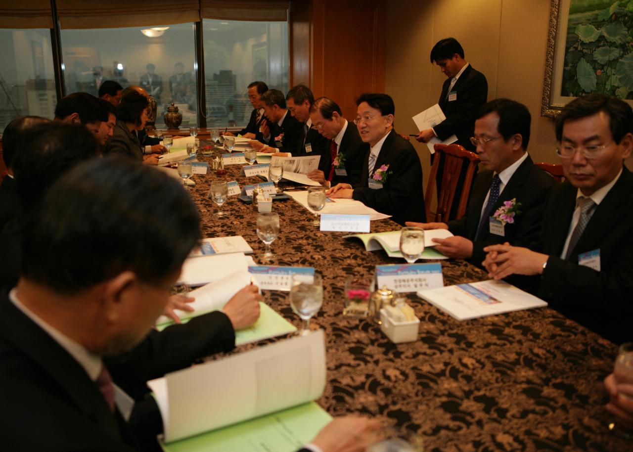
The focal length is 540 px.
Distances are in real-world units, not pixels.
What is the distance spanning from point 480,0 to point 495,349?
4.71 m

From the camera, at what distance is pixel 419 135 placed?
516 centimetres

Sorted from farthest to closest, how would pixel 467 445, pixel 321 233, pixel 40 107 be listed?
pixel 40 107 > pixel 321 233 > pixel 467 445

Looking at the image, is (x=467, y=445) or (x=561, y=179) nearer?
(x=467, y=445)

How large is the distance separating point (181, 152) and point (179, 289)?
356 cm

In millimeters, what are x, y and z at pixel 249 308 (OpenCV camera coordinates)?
(-175, 217, 1425)

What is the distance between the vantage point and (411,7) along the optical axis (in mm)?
6488

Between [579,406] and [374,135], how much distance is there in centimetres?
267

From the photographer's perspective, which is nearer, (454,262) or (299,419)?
(299,419)

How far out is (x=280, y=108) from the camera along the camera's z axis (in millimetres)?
6051

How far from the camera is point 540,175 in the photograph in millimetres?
2432

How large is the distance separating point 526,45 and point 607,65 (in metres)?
0.91

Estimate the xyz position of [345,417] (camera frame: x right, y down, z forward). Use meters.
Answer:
(0.05, 0.35, 1.00)

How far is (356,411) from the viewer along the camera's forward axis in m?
1.07

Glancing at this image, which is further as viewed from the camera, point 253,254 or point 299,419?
point 253,254

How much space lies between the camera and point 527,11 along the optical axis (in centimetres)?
457

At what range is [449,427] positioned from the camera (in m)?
1.02

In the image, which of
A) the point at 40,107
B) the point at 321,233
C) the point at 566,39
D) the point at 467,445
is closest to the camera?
the point at 467,445

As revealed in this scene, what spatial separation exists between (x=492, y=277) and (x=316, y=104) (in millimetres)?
2939

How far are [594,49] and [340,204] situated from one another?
243 cm

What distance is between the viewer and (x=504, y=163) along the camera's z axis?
252cm

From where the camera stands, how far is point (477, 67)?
5285mm

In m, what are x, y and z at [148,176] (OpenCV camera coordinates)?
(-0.23, -0.07, 0.75)
